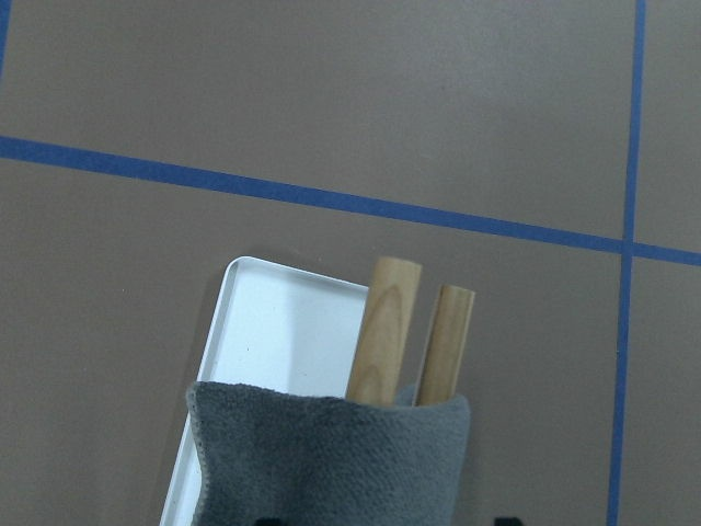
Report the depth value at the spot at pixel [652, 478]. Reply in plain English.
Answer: The depth of the spot at pixel [652, 478] is 14.6 in.
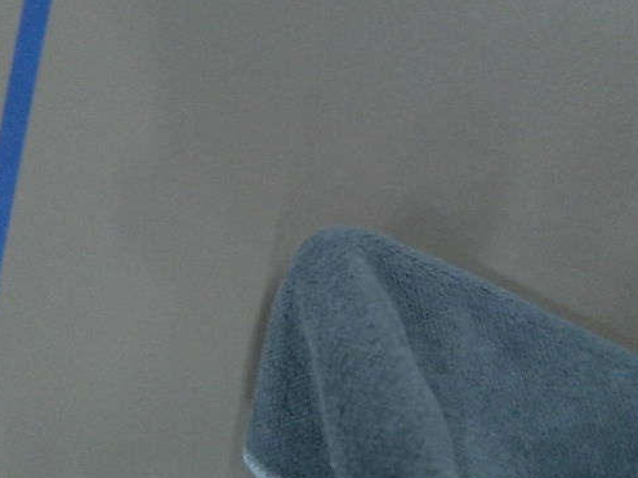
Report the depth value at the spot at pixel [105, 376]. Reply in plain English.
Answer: The depth of the spot at pixel [105, 376] is 9.2 in.
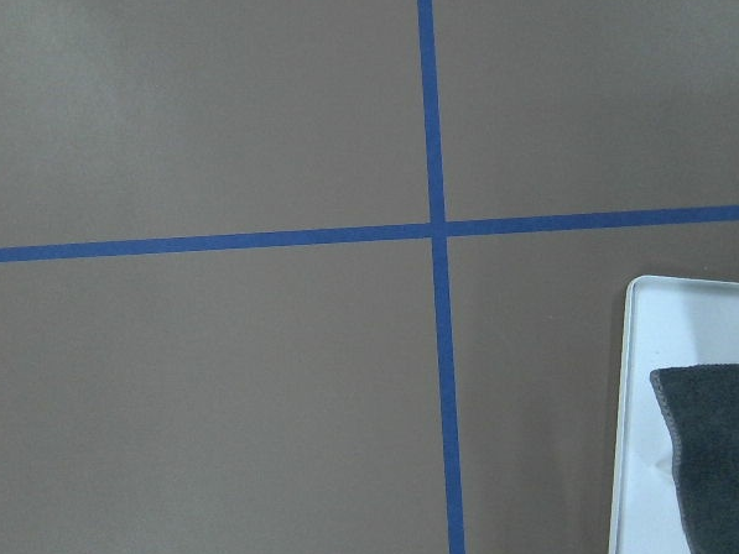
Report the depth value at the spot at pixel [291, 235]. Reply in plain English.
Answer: The depth of the spot at pixel [291, 235] is 15.2 in.
